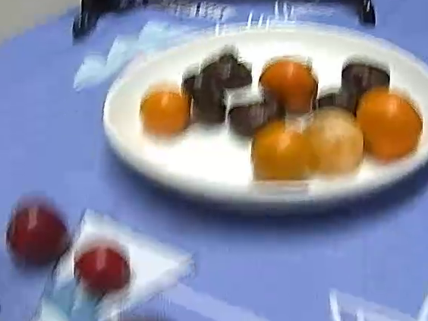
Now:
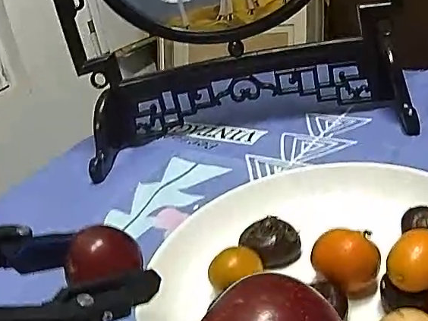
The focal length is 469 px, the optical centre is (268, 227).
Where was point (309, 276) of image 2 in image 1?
[256, 102]
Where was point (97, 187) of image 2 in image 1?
[77, 42]
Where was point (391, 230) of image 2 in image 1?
[332, 81]
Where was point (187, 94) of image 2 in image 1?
out of view
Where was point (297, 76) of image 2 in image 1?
out of view
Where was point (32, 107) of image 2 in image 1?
out of view
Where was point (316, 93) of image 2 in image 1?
out of view
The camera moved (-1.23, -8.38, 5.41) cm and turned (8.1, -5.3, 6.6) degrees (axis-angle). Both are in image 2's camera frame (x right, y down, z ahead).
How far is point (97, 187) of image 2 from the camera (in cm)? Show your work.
Same point in image 1: (77, 42)
Lens distortion: too large to triangulate
Estimated depth ~ 53.2 cm
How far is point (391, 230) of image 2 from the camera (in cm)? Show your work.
Same point in image 1: (332, 81)
Lens distortion: too large to triangulate
Estimated depth ~ 34.9 cm
